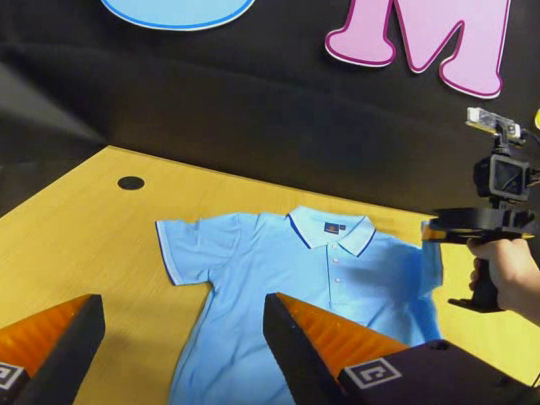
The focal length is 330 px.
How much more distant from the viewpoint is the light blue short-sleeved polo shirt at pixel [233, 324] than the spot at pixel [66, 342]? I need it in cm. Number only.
27.0
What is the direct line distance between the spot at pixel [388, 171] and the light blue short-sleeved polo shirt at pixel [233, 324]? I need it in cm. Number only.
43.9
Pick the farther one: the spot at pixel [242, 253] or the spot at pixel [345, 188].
spot at pixel [345, 188]
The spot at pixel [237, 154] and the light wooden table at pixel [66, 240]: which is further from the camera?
spot at pixel [237, 154]
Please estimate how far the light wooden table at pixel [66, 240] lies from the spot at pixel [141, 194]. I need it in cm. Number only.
18.3
